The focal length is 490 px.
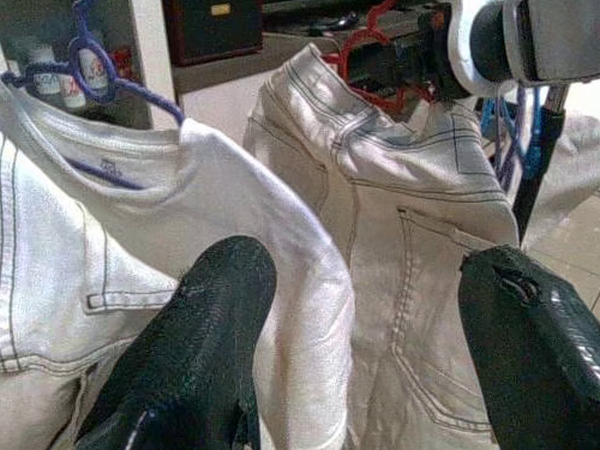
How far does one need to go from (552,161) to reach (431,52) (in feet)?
1.233

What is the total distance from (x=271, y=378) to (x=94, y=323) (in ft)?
0.477

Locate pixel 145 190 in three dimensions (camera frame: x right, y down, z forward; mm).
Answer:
(-100, -23, 326)

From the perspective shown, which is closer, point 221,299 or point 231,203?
point 221,299

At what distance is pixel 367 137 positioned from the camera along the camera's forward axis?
1.279ft

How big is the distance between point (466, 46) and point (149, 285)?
22.6 centimetres

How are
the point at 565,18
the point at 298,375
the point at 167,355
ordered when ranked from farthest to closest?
1. the point at 298,375
2. the point at 565,18
3. the point at 167,355

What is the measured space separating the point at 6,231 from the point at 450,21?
267 millimetres

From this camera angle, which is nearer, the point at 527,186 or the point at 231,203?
the point at 231,203

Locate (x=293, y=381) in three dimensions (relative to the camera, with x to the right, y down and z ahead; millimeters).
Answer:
(-4, 111, 350)

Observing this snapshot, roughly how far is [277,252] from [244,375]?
0.237 m

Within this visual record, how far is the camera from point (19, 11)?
818 millimetres

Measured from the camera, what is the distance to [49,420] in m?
0.288

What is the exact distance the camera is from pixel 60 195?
24.6 centimetres

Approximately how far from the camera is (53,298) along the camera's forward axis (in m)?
0.245

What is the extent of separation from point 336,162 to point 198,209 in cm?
13.9

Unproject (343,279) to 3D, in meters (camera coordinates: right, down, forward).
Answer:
(0.031, 0.037, 0.333)

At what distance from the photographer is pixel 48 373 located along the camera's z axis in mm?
262

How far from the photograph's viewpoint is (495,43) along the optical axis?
0.283m

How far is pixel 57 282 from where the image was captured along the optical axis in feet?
0.799

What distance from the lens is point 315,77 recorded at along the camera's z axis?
16.55 inches

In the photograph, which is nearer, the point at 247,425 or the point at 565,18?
the point at 247,425

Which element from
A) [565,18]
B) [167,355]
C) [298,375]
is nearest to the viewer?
[167,355]
